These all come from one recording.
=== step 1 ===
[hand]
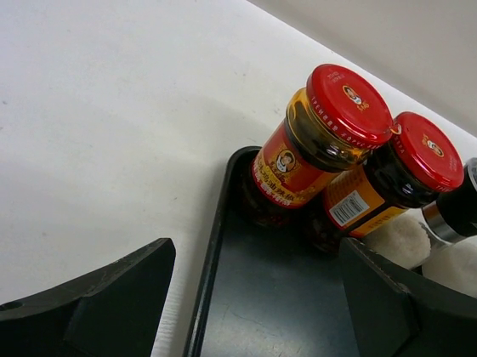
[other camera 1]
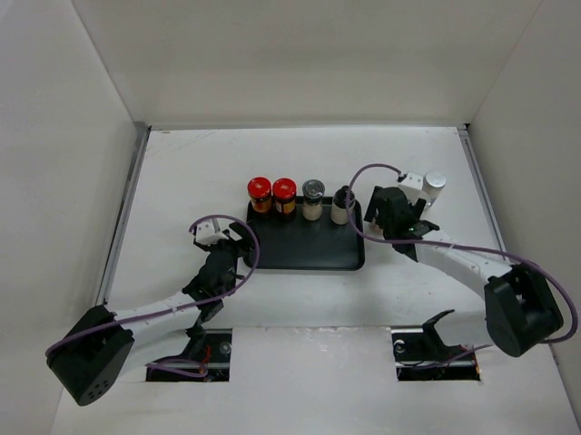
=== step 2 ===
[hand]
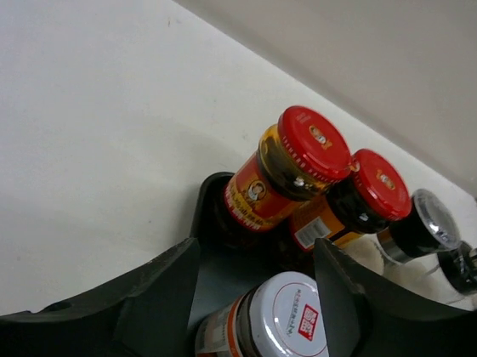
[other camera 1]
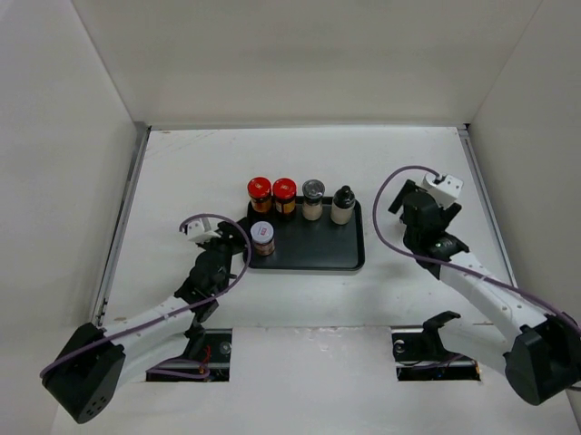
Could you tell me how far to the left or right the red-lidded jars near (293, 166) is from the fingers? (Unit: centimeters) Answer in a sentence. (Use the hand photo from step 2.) Centering the tool tip on the red-lidded jars near (293, 166) calls for a sideways translation of 2.4 cm right.
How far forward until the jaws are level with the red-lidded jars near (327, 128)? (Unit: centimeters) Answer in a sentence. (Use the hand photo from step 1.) The approach-axis offset between the TCP and the red-lidded jars near (327, 128) is 8.2 cm.
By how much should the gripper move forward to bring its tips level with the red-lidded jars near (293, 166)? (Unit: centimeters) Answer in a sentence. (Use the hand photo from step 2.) Depth-wise, along the approach, the red-lidded jars near (293, 166) lies in front of the fingers by 8.4 cm.
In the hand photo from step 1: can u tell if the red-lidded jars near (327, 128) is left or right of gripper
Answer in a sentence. The side of the gripper that the red-lidded jars near (327, 128) is on is the right.
